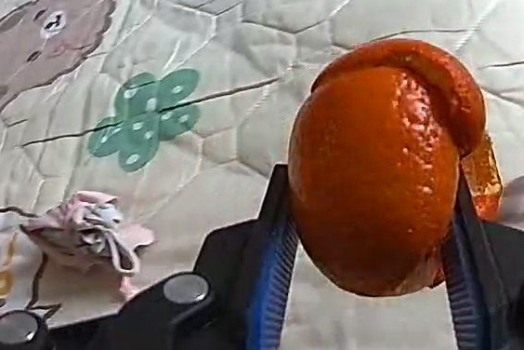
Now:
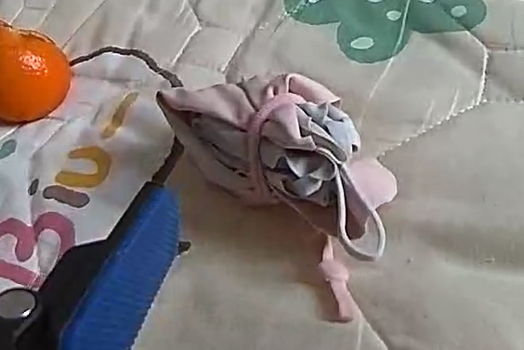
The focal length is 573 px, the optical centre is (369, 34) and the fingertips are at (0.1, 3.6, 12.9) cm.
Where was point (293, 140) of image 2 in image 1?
[81, 226]
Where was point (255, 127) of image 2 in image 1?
[66, 226]
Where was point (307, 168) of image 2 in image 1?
[94, 238]
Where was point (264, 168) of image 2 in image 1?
[77, 246]
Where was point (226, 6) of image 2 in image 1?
[55, 161]
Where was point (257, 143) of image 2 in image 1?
[70, 234]
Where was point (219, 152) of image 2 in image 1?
[58, 247]
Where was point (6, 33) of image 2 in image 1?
out of view
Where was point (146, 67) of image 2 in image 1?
[18, 215]
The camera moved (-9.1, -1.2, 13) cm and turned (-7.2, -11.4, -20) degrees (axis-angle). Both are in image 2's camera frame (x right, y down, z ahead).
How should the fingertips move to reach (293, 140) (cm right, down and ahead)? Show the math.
In image 1: (81, 226)
Lens distortion: too large to triangulate
Estimated depth ≈ 15.7 cm
Right of the camera = (x - centre x) * depth / focal length = (293 - 369) * 15.7 / 573 = -2.1 cm
Down from the camera = (y - centre y) * depth / focal length = (140 - 34) * 15.7 / 573 = 2.9 cm
Offset = (right, down, depth) - fingertips = (-2.1, 2.9, 15.7) - (0.1, 3.6, 12.9) = (-2.2, -0.7, 2.8) cm
Between the fingers? no
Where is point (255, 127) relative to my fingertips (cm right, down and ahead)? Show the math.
In image 1: (66, 226)
Lens distortion: too large to triangulate
Estimated depth ≈ 16.7 cm
Right of the camera = (x - centre x) * depth / focal length = (255 - 369) * 16.7 / 573 = -3.3 cm
Down from the camera = (y - centre y) * depth / focal length = (127 - 34) * 16.7 / 573 = 2.7 cm
Offset = (right, down, depth) - fingertips = (-3.3, 2.7, 16.7) - (0.1, 3.6, 12.9) = (-3.4, -0.9, 3.8) cm
Between the fingers? no
